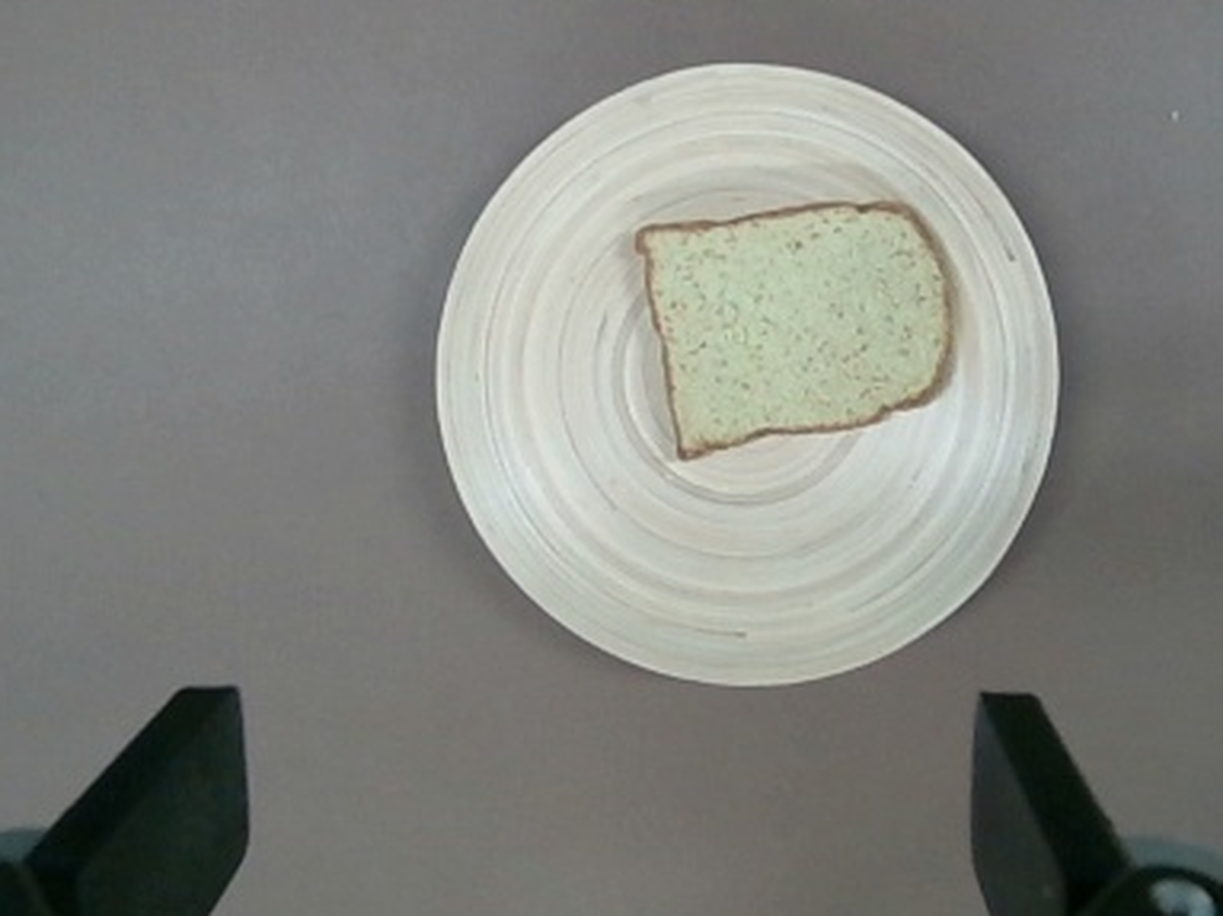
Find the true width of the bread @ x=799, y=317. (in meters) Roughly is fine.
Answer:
About 0.14 m.
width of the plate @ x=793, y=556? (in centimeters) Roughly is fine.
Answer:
About 30 cm.
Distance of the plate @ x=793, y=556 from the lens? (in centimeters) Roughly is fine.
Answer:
About 62 cm.
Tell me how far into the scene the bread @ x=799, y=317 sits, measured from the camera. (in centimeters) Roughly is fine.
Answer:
About 61 cm.
